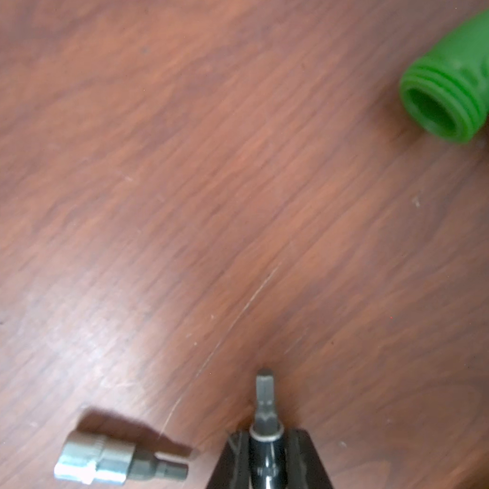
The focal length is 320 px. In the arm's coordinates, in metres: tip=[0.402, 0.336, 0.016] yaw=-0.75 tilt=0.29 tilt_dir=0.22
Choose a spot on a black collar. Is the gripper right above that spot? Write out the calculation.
Black collar: at (267, 463)
Spot straight below the gripper: (273, 451)
Offset right in the picture ≈ -0.004 m
Offset up in the picture ≈ 0.004 m
Picture right, in the arm's axes = (cos(yaw), sin(yaw)) = (cos(-0.75), sin(-0.75)) = (0.732, -0.682)
Picture up, in the arm's axes = (-sin(yaw), cos(yaw)) = (0.682, 0.732)
Move = offset right × picture right + offset up × picture up = -0.004 × (0.732, -0.682) + 0.004 × (0.682, 0.732) = (0.000, 0.006) m
New position = tip + move = (0.402, 0.336) + (0.000, 0.006) = (0.402, 0.342) m
Distance to move = √(0.000² + 0.006²) = 0.006 m
Lined up (within 0.02 m)? 0.006 < 0.02, so yes
